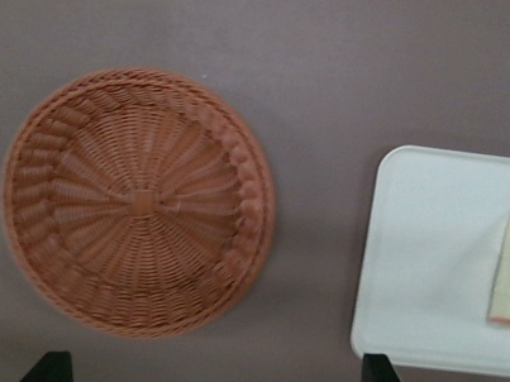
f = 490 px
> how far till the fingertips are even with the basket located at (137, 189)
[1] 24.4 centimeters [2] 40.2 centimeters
[2]
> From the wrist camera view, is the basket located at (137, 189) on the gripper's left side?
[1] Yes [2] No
[1]
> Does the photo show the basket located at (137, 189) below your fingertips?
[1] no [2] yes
[1]
